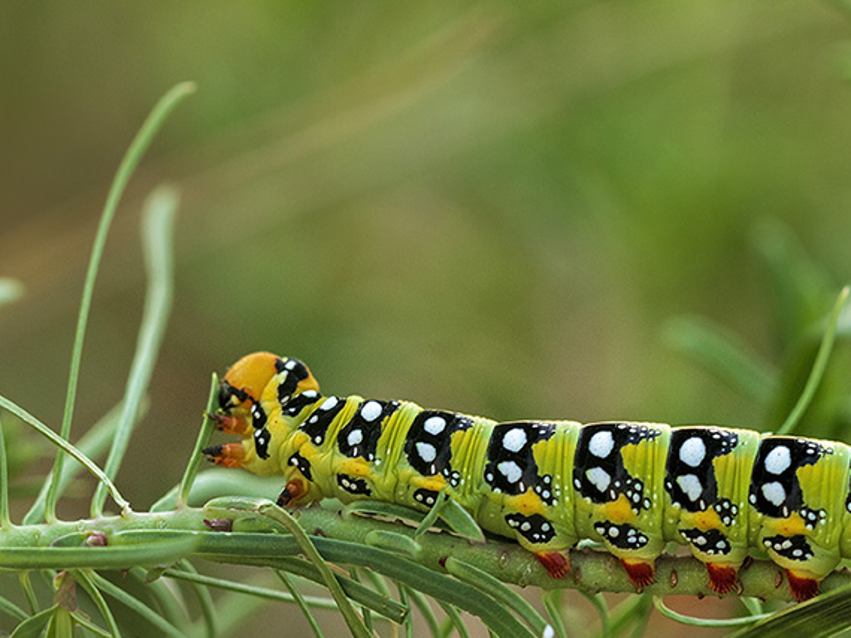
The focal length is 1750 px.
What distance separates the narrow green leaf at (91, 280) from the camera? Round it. 5 in
